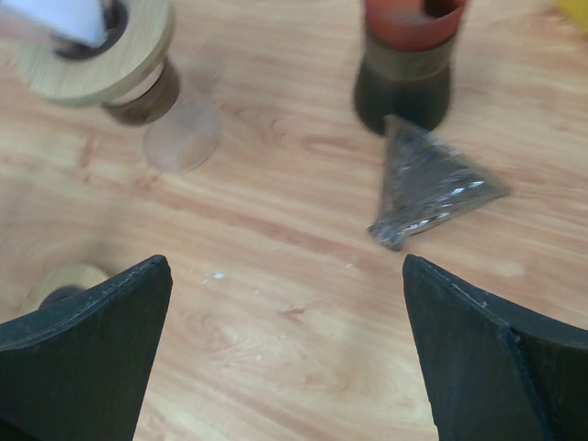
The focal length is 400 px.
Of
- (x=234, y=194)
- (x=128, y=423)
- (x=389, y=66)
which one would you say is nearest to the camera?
(x=128, y=423)

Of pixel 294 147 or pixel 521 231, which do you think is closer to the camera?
pixel 521 231

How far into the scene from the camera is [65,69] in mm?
263

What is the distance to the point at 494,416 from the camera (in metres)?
0.084

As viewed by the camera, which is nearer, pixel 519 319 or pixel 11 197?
pixel 519 319

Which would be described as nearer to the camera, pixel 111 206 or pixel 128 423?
pixel 128 423

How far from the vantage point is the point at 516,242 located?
1.047ft

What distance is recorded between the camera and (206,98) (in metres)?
0.417

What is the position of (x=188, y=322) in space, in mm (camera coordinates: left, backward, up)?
(92, -341, -89)

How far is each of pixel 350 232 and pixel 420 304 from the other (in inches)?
8.48

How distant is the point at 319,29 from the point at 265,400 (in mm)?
369

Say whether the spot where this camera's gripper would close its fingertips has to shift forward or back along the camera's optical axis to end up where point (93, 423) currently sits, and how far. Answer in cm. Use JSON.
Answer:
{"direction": "back", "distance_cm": 5.8}

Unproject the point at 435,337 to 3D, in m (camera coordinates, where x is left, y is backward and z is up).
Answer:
(-0.042, -0.118, -0.035)

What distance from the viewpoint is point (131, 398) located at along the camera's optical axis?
4.44 inches

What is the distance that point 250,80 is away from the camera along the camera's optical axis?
41.6 cm

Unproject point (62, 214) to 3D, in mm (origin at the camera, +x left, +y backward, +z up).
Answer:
(238, -400, 6)

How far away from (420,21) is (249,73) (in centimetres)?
21.3

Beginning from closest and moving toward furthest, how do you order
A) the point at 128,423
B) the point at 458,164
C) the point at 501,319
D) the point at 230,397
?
the point at 501,319
the point at 128,423
the point at 458,164
the point at 230,397

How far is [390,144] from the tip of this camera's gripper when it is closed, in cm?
18.8

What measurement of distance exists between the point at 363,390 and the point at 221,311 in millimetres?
132

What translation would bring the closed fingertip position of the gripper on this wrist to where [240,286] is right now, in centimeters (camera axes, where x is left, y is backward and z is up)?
(3.9, -19.6, -4.0)

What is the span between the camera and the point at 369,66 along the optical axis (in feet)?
1.007

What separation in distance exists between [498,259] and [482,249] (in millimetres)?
14

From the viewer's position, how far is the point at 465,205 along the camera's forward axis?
277 millimetres

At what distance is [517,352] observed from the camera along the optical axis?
0.075 metres

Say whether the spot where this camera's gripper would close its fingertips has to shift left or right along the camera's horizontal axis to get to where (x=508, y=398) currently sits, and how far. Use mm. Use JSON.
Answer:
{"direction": "right", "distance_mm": 51}

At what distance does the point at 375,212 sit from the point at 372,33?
0.473 ft
